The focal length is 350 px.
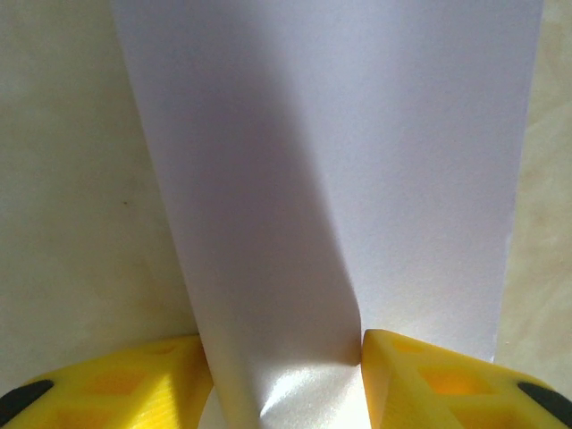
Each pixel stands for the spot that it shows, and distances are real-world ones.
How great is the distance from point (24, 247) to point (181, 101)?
0.043 meters

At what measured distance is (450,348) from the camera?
0.111 metres

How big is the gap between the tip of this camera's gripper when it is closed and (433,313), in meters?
0.045

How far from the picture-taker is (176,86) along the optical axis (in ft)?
0.211

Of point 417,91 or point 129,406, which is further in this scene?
point 417,91

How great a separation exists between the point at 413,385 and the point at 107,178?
0.070 meters

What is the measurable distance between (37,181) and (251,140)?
0.136 ft

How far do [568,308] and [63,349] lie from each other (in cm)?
15.6

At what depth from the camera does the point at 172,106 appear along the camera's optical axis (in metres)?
0.065

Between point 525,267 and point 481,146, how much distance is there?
0.156ft

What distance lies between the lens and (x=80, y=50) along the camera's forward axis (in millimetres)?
61

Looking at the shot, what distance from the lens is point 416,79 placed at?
77 mm

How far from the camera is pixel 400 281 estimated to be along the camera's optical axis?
0.310 ft

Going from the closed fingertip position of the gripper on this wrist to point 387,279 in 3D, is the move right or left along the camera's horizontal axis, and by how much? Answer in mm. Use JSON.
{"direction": "right", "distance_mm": 27}

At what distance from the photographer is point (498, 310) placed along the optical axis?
0.368ft

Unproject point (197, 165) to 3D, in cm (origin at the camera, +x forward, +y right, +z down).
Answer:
(6.9, -1.6, -1.0)

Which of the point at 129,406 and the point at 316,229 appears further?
the point at 316,229

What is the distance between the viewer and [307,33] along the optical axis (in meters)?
0.067

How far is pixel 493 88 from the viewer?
0.082 m

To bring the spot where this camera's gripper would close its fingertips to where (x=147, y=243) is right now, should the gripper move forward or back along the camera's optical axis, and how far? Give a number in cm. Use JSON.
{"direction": "back", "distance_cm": 1.8}

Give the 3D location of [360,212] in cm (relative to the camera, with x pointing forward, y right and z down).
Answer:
(8.3, 1.9, -0.1)

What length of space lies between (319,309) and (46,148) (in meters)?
0.067

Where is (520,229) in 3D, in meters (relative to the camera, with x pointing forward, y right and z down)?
(0.102, 0.070, 0.003)

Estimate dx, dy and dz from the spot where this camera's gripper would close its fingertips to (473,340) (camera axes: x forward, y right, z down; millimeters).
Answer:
(20, 62, 6)

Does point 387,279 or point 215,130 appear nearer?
point 215,130
